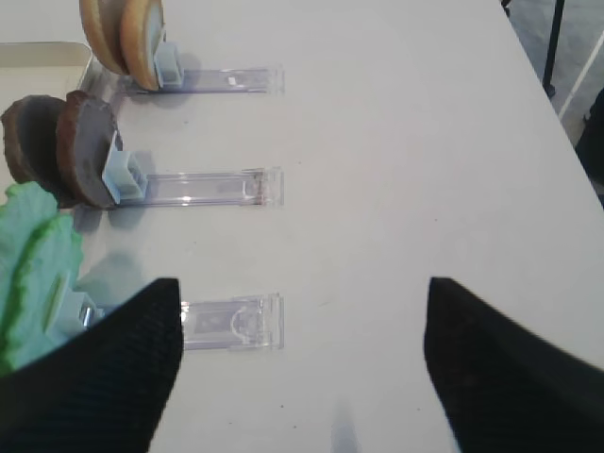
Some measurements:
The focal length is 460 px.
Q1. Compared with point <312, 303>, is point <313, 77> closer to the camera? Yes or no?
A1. no

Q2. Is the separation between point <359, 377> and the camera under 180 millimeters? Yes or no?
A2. no

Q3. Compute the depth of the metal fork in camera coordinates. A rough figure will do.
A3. no metal fork in this image

